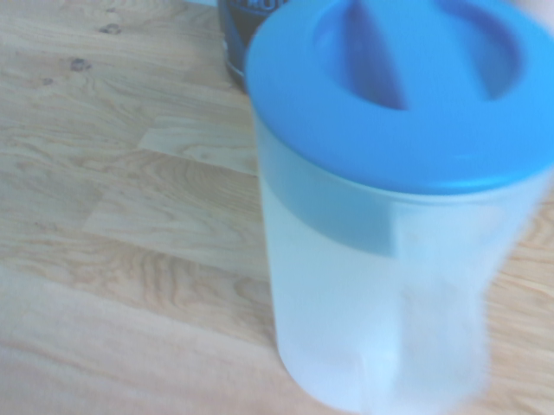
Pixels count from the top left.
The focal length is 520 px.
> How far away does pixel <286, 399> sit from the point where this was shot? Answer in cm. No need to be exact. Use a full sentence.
The depth of pixel <286, 399> is 34 centimeters.
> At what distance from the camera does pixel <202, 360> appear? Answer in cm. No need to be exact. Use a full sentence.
Relative to the camera, pixel <202, 360> sits at a depth of 36 centimeters.
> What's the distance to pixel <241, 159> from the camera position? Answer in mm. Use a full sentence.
The z-distance from the camera to pixel <241, 159> is 471 millimeters.
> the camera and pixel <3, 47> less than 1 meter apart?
yes
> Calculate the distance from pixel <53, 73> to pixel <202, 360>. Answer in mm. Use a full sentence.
A straight line from pixel <53, 73> to pixel <202, 360> would be 352 millimeters long.
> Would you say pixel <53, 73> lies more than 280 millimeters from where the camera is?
yes
